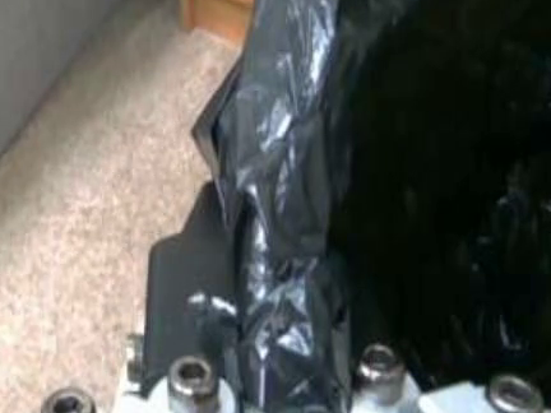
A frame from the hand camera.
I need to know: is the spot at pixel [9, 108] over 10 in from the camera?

yes

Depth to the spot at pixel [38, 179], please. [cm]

63.2 cm

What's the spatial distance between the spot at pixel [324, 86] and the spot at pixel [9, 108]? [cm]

60.1 cm

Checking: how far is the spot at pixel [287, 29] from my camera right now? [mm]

118 mm

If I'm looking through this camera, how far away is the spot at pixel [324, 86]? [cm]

11.3 cm

